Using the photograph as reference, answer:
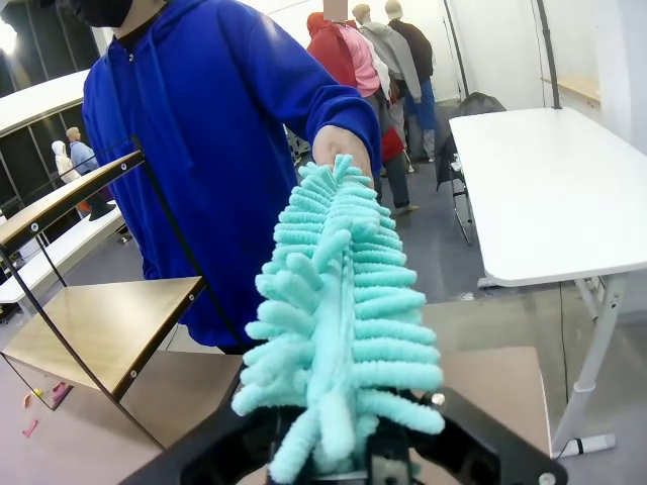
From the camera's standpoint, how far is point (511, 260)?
1.792ft

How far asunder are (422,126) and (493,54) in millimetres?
1038

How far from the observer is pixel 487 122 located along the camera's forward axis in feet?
3.98

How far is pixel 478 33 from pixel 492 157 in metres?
2.62

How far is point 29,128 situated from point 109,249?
3.04 metres

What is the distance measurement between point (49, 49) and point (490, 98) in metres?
6.25

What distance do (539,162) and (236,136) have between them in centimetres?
75.6

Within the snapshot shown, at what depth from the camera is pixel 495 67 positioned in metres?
2.79

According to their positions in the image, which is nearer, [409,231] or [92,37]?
[409,231]

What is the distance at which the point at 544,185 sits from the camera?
0.71 m

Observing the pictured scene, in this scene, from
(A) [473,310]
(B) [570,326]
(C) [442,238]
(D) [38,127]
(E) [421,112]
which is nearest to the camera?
(B) [570,326]

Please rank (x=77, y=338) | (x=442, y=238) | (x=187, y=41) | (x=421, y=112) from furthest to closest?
(x=421, y=112) > (x=442, y=238) > (x=187, y=41) > (x=77, y=338)

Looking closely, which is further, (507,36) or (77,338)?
(507,36)

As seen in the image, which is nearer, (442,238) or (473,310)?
(473,310)

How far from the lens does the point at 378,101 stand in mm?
2038

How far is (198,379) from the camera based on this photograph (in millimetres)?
523

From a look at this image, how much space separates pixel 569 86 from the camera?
5.081ft

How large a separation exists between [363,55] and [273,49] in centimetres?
165.9

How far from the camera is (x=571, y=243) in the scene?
1.733 feet

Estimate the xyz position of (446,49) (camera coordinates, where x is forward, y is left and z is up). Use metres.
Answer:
(3.514, -1.378, 2.278)

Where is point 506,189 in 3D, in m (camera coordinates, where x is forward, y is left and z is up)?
(0.744, -0.413, 0.138)

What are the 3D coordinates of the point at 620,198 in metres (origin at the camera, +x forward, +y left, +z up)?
(0.584, -0.628, 0.111)

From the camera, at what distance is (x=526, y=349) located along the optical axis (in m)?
0.39
